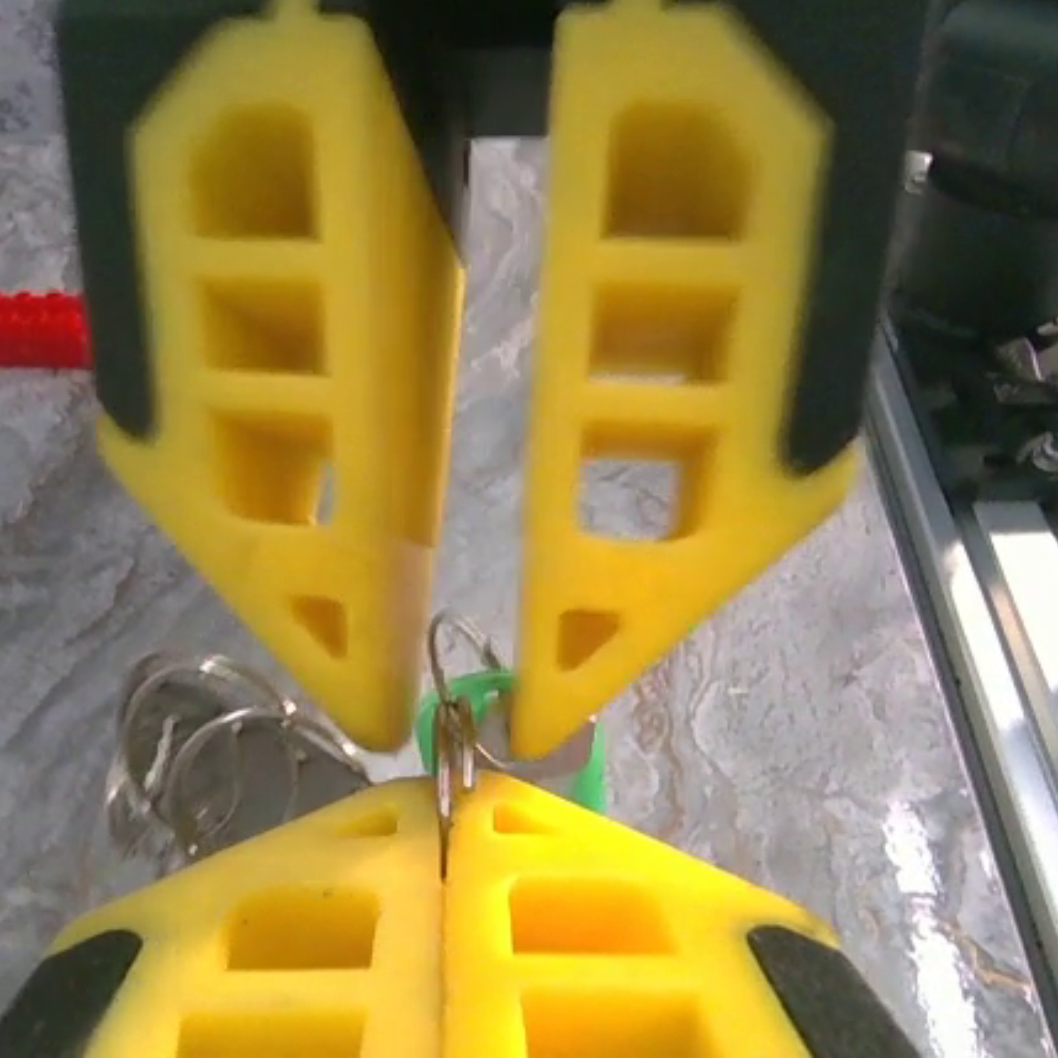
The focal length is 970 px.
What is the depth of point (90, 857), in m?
0.281
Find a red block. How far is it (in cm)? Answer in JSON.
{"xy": [20, 329], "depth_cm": 44.2}
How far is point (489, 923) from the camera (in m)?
0.065
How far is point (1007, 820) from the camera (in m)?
0.259
